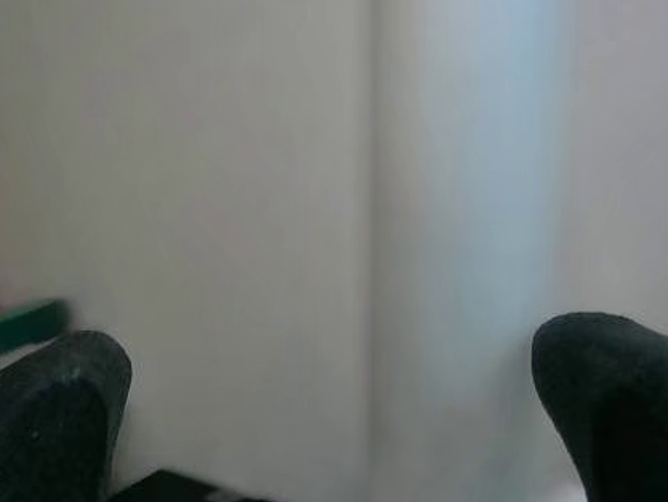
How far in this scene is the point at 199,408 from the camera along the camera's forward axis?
2.856ft

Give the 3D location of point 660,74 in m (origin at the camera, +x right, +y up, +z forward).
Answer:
(0.216, 0.116, 0.444)

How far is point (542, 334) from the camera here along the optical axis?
3.91 inches

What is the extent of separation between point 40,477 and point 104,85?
0.847 metres

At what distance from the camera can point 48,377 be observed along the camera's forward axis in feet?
0.245

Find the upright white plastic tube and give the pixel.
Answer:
[470,257]

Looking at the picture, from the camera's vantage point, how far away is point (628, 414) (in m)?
0.077

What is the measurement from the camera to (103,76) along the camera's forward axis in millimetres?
832

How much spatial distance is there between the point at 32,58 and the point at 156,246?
34.0cm

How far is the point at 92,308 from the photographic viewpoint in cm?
95.9

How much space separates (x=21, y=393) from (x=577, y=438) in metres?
0.070

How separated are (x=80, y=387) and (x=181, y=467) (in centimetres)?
91.1

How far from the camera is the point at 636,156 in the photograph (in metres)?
0.458

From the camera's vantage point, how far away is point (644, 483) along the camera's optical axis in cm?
7.4

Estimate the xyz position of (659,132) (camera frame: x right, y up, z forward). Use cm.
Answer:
(21.7, 7.9, 44.8)
